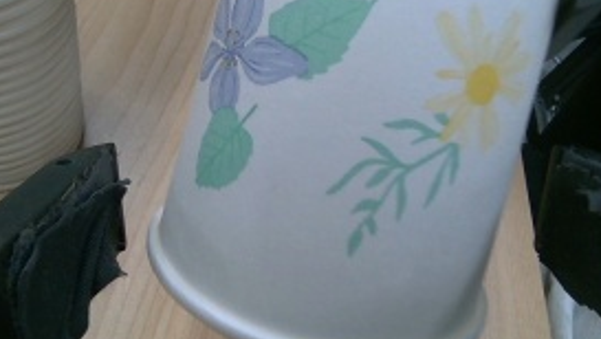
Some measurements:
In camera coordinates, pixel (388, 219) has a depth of 3 in.
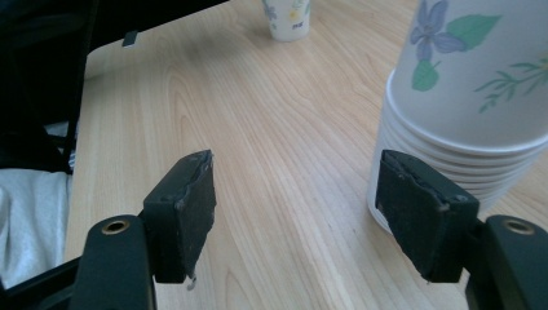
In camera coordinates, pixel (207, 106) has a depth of 13 in.
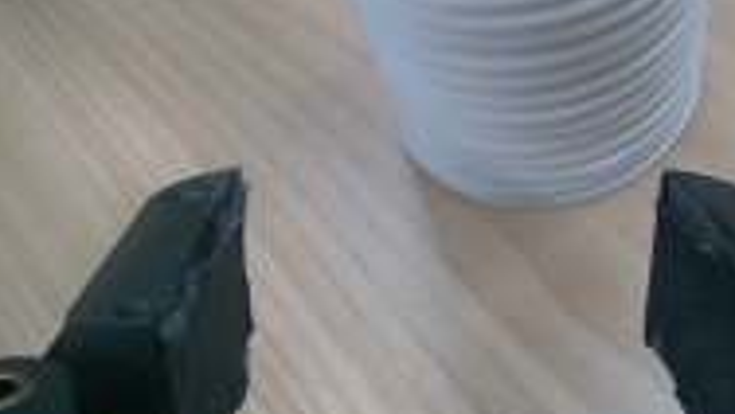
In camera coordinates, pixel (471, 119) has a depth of 7 in.
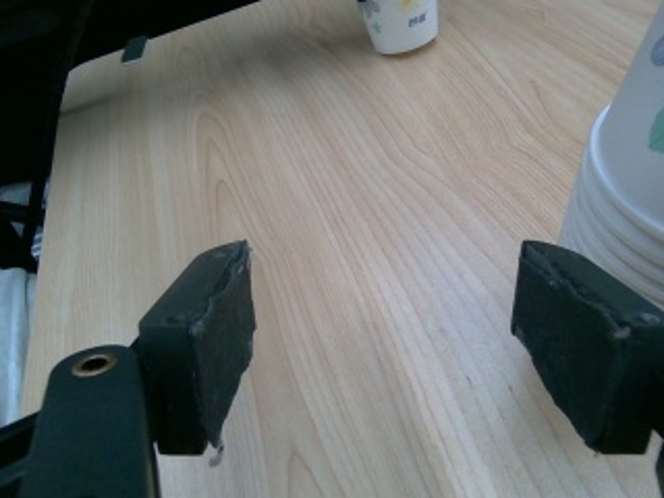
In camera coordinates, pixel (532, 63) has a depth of 13 in.
